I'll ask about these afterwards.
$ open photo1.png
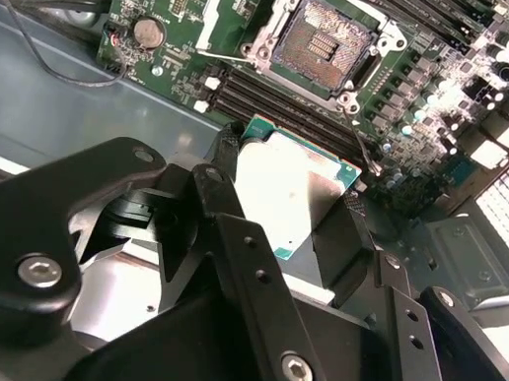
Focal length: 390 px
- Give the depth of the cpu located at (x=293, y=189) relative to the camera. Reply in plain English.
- Relative to the camera, the cpu located at (x=293, y=189) sits at a depth of 15.4 centimetres.
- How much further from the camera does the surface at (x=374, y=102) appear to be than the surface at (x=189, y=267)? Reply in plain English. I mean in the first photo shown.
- Along the optical axis, the surface at (x=374, y=102) is offset behind the surface at (x=189, y=267) by 20.8 centimetres.
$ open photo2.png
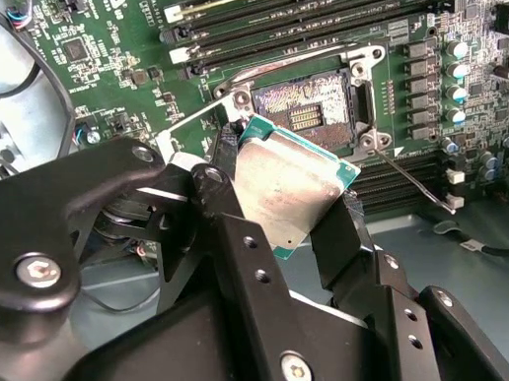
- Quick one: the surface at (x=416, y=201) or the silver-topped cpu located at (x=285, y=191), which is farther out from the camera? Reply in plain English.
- Of the pair the silver-topped cpu located at (x=285, y=191) and the surface at (x=416, y=201), the one farther out is the surface at (x=416, y=201).
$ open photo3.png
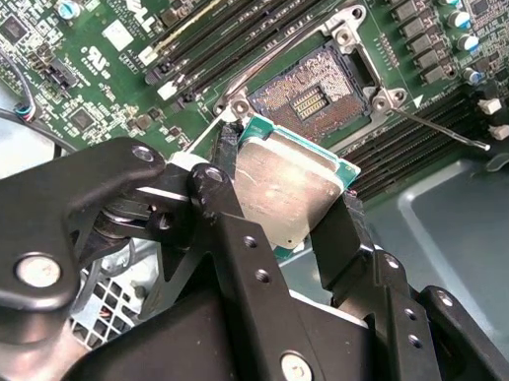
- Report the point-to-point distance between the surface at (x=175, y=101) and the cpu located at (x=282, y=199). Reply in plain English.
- A straight line from the surface at (x=175, y=101) to the cpu located at (x=282, y=199) would be 12.4 centimetres long.
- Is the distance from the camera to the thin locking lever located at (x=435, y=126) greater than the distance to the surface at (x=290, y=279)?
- no
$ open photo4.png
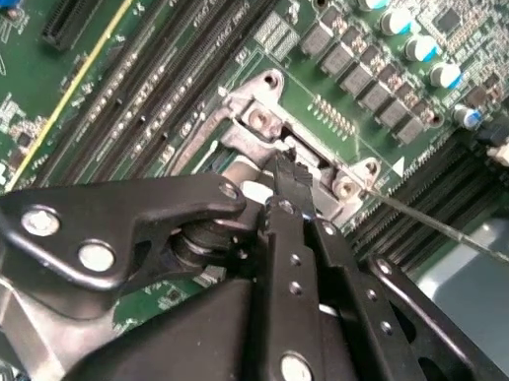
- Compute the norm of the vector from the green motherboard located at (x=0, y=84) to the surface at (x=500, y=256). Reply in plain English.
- From the green motherboard located at (x=0, y=84) to the surface at (x=500, y=256) it is 17.5 centimetres.
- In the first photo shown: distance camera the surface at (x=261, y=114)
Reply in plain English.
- By my estimate, the surface at (x=261, y=114) is 31.1 centimetres from the camera.
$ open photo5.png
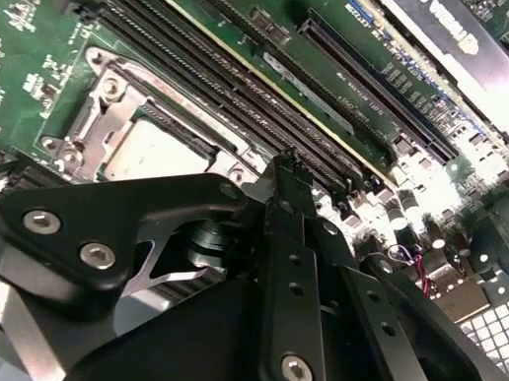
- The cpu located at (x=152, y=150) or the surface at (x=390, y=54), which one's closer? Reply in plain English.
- Of the surface at (x=390, y=54) and the cpu located at (x=152, y=150), the one in front from the camera's view is the surface at (x=390, y=54).
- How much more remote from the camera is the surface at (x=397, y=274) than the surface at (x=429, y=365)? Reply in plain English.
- The surface at (x=397, y=274) is farther from the camera than the surface at (x=429, y=365) by 2.3 centimetres.
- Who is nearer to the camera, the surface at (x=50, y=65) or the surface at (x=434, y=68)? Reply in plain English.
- Between the surface at (x=50, y=65) and the surface at (x=434, y=68), the one more in the foreground is the surface at (x=434, y=68).
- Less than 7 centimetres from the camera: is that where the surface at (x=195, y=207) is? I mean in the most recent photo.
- no
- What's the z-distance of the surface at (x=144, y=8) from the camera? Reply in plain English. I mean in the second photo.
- Seen from the camera, the surface at (x=144, y=8) lies at a depth of 21.5 centimetres.
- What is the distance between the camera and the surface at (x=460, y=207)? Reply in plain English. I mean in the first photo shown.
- The z-distance from the camera to the surface at (x=460, y=207) is 31.8 centimetres.
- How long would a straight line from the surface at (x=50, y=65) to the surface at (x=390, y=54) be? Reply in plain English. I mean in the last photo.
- The segment joining the surface at (x=50, y=65) and the surface at (x=390, y=54) has a length of 14.6 centimetres.
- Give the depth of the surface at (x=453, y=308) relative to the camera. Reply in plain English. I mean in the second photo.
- In camera coordinates, the surface at (x=453, y=308) has a depth of 10.7 centimetres.
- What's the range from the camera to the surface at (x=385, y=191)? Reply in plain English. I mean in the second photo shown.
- The surface at (x=385, y=191) sits 27.4 centimetres from the camera.
